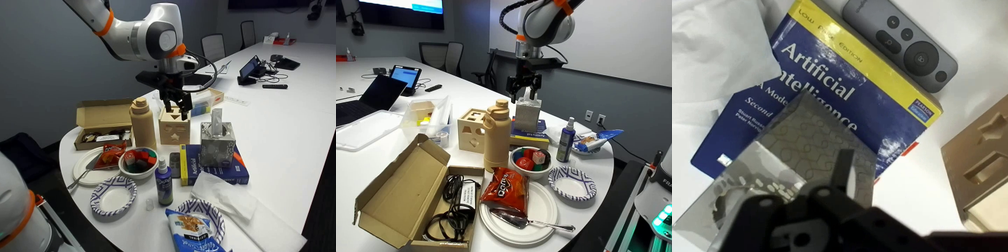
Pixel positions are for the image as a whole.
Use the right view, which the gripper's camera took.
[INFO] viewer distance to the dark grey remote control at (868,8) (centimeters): 33.6
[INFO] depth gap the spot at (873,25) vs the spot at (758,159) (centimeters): 11.2
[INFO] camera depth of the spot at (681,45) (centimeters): 36.1
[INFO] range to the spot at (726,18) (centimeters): 34.5
